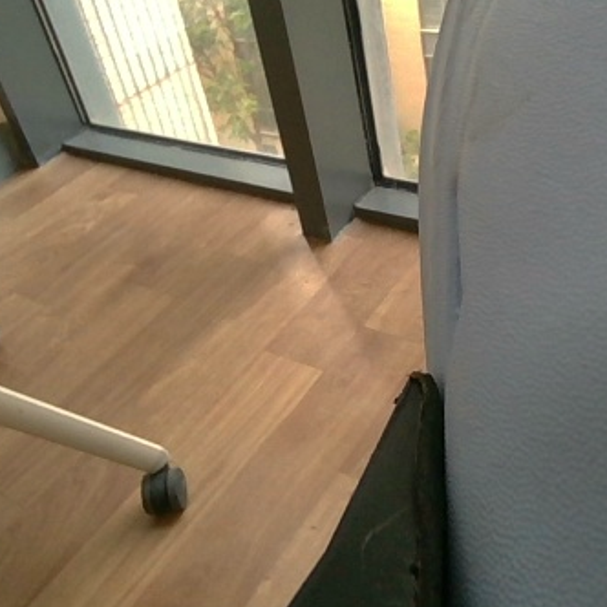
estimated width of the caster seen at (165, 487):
50 millimetres.
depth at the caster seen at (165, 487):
791 millimetres.
